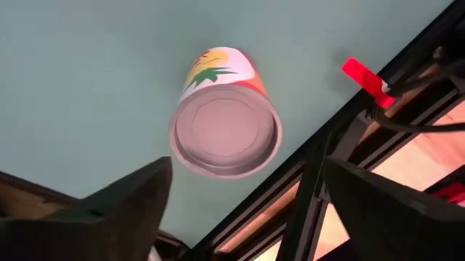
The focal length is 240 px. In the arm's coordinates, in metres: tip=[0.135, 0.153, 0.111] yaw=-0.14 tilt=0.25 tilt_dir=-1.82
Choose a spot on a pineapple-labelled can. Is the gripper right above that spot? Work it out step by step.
Pineapple-labelled can: pixel (223, 115)
Where the gripper would land: (250, 116)
Gap right in the picture: about -0.017 m
Gap up in the picture: about 0.001 m
Picture right, in the arm's axes = (cos(yaw), sin(yaw)) = (cos(-0.14), sin(-0.14)) = (0.990, -0.140)
Picture up, in the arm's axes = (-sin(yaw), cos(yaw)) = (0.140, 0.990)
Move = gap right * picture right + gap up * picture up = -0.017 * (0.990, -0.140) + 0.001 * (0.140, 0.990) = (-0.017, 0.003) m
Goal = tip + move = (0.135, 0.153) + (-0.017, 0.003) = (0.118, 0.156) m
Distance to move = sqrt((-0.017)^2 + 0.003^2) = 0.017 m
Lined up (within 0.02 m)? 0.017 < 0.02, so yes
